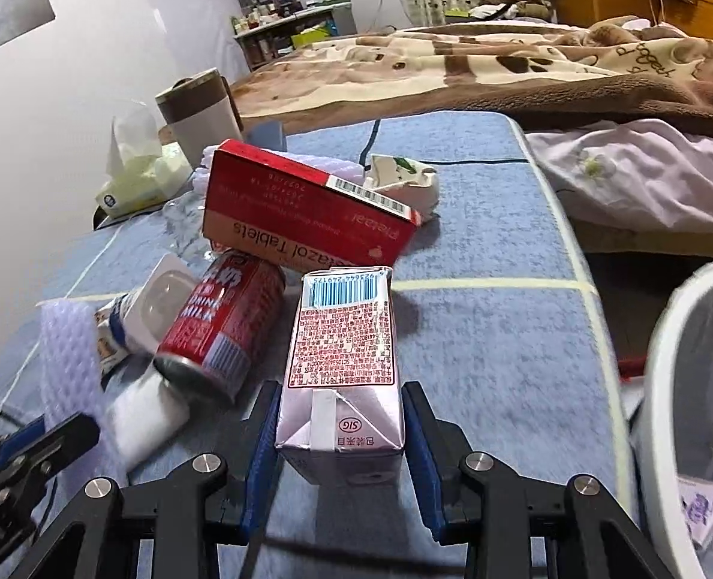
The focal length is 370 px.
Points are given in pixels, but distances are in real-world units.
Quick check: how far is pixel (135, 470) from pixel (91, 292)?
It comes to 0.24 metres.
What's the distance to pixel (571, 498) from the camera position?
The camera is 0.06 metres from pixel (571, 498).
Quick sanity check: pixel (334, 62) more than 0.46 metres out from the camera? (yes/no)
yes
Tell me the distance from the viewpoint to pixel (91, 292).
0.32 metres from the camera.
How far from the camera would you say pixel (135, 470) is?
Maybe 0.17 metres.
